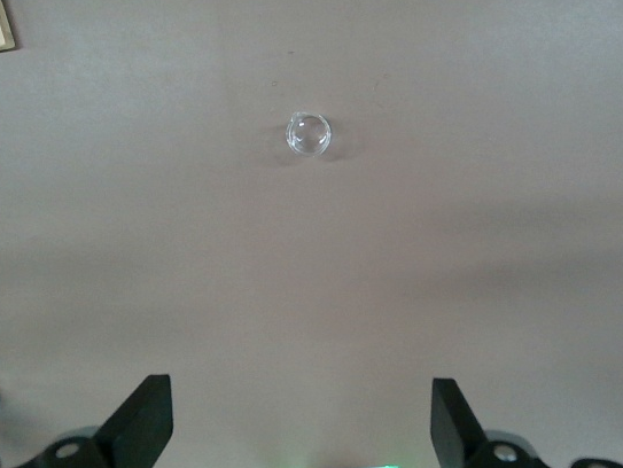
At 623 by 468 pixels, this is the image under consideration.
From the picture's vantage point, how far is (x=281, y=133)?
54.1cm

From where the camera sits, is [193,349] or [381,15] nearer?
[381,15]

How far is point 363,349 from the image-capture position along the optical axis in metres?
0.611

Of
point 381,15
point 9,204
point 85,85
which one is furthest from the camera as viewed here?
point 9,204

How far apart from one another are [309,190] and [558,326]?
0.384 m

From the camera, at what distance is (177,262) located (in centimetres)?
59.2

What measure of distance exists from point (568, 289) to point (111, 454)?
0.604m

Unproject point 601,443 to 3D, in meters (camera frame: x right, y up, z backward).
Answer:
(0.427, -0.308, -0.631)

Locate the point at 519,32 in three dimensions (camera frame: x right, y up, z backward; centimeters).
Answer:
(24.1, 23.4, -49.6)

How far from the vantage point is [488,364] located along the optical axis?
1.993 feet

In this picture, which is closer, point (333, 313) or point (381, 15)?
point (381, 15)

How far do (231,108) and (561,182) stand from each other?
419 mm

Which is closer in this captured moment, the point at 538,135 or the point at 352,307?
the point at 538,135

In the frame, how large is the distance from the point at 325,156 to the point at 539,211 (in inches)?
11.08

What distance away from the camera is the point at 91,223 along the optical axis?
58.4cm

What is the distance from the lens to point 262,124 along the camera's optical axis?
1.770 feet

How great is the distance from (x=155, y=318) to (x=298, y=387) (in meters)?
0.220

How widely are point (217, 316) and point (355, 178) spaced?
0.859 feet

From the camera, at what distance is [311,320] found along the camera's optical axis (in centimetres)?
60.4

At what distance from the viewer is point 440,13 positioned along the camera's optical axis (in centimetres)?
49.6

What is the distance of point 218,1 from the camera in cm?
50.7

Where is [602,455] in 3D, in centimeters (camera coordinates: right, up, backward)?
(43.2, -33.0, -63.7)

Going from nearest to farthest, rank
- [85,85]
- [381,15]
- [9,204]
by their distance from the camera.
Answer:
[381,15]
[85,85]
[9,204]
